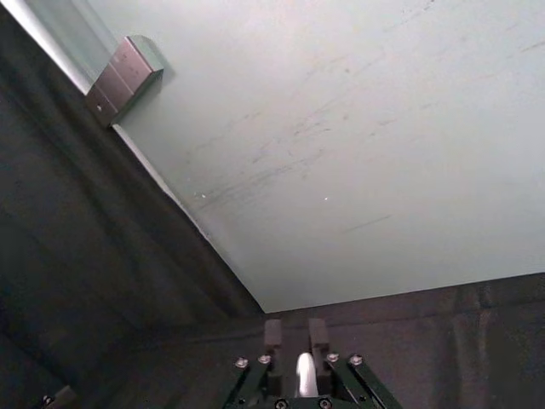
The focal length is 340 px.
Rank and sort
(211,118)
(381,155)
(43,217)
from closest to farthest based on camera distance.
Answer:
(381,155) < (211,118) < (43,217)

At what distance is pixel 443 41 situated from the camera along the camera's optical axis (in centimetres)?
51.5

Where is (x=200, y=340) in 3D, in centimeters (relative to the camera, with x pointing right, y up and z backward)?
(-13.2, -25.0, -61.8)

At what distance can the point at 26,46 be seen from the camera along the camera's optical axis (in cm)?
83.9

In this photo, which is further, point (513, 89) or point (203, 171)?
point (203, 171)

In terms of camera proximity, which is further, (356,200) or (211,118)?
(211,118)

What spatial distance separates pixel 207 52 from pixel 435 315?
63.0 cm

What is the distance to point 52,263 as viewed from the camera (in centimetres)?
83.2

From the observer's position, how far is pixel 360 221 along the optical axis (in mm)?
752

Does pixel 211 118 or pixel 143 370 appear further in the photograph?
pixel 211 118

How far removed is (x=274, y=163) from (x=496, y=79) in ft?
1.43

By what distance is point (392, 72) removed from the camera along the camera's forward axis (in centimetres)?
56.6

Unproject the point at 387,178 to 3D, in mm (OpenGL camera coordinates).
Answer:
(231, 53, -672)

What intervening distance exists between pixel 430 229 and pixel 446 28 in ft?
1.23

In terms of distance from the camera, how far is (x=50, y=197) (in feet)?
2.76

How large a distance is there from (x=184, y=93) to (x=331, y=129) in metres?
0.35

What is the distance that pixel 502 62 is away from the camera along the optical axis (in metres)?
0.50

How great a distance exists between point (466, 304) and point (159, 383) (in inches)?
19.76

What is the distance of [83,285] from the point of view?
0.87m

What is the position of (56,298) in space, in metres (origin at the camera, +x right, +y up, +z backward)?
(-0.537, -0.234, -0.829)

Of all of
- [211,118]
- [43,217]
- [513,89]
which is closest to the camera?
[513,89]

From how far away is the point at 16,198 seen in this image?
0.80 m

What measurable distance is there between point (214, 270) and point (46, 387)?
18.81 inches
